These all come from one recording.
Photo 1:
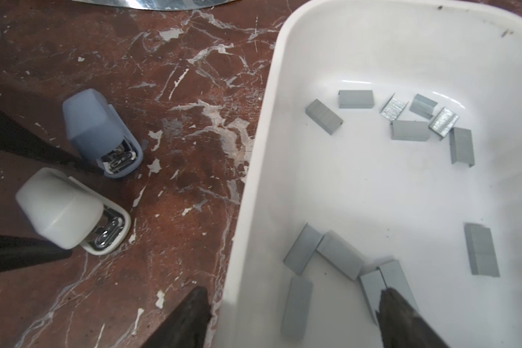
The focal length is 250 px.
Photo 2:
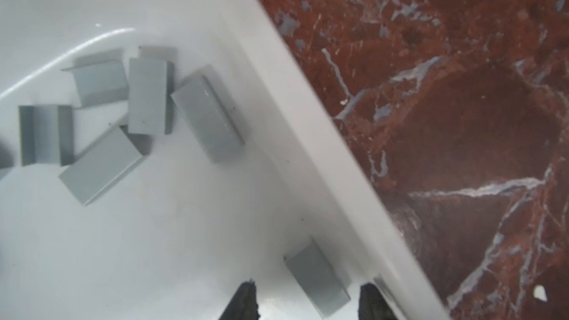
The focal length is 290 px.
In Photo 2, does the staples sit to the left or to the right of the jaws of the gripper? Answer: left
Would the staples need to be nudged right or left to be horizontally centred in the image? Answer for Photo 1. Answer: left
